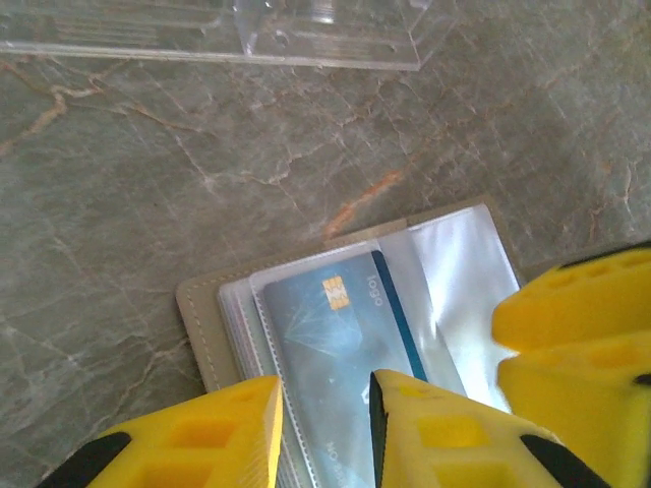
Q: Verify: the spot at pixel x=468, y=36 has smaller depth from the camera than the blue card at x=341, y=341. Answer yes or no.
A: No.
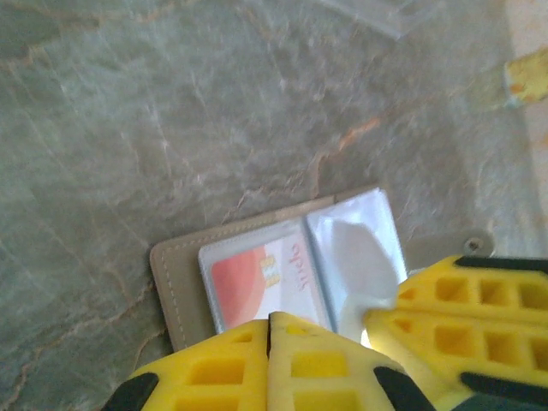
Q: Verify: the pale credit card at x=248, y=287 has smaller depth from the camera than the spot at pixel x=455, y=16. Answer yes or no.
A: Yes.
